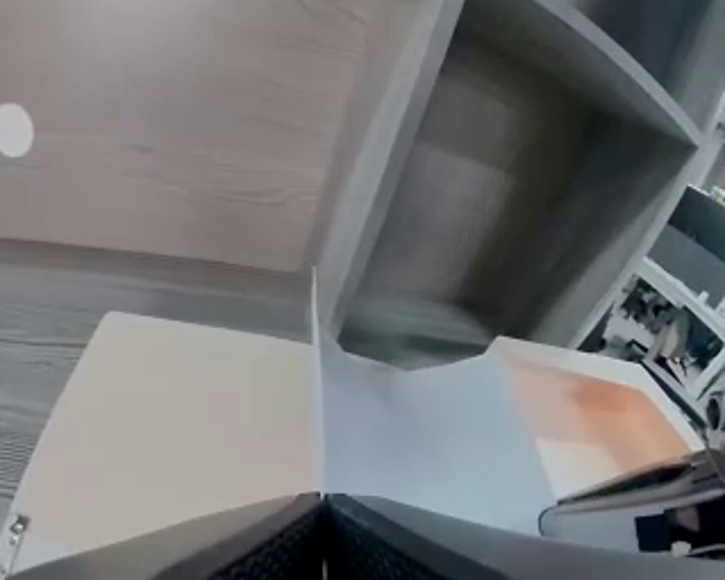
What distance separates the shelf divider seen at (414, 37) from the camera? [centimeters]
16.7 cm
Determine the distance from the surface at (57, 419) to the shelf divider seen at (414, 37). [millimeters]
280 mm
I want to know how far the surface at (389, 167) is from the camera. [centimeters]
18.7 cm
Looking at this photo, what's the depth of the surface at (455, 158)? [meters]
0.331 m
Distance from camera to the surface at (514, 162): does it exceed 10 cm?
Yep
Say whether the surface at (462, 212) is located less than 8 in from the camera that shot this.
Nope
